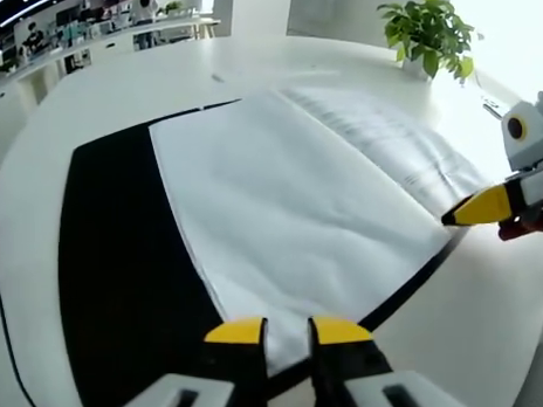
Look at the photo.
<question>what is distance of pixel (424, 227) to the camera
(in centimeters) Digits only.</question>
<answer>17.7</answer>
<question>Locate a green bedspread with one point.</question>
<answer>no green bedspread in this image</answer>
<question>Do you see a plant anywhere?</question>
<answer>yep</answer>
